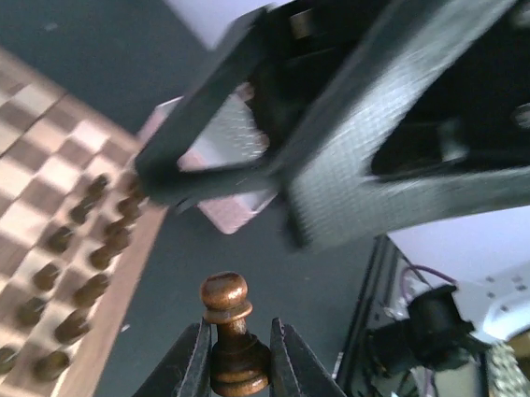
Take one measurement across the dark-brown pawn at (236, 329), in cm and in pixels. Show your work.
Physical size: about 2.9 cm
Endpoints: (230, 271), (243, 396)
Size in pixels = sqrt((243 - 230)^2 + (396 - 271)^2) = 126 px
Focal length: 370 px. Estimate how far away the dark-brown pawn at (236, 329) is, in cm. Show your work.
Depth = focal length * physical size / size in pixels = 370 * 2.9 / 126 = 8.5 cm
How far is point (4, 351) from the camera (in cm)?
20.8
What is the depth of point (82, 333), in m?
0.234
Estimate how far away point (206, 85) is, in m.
0.111
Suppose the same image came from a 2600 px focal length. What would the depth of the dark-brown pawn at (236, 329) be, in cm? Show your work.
Depth = focal length * physical size / size in pixels = 2600 * 2.9 / 126 = 59.8 cm
